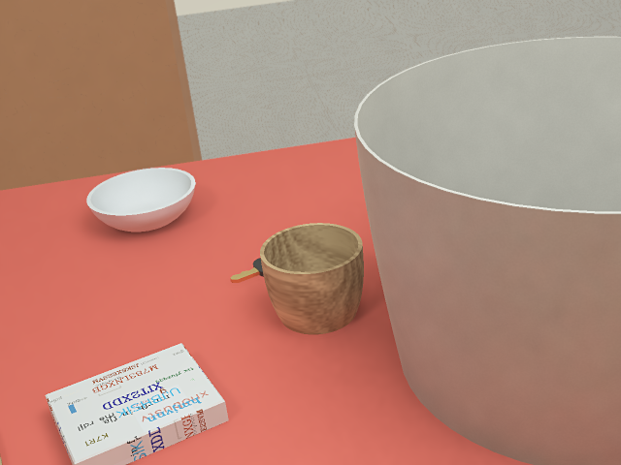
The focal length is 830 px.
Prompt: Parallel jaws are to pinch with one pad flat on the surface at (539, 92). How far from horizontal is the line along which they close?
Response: 4 deg

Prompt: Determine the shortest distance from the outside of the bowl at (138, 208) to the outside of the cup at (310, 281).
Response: 12.4 centimeters

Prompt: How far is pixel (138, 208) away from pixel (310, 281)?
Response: 23.5 centimeters

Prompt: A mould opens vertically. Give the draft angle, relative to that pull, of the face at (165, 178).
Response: 24 deg

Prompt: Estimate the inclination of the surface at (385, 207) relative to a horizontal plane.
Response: 86 deg

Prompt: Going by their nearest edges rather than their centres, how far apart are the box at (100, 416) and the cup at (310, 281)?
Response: 5.7 centimeters

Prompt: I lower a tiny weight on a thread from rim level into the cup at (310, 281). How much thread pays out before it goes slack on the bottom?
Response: 3.7 centimeters

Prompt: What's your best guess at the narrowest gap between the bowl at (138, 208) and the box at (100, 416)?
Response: 15.1 centimeters

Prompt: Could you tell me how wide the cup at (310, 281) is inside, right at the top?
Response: 5.4 centimeters

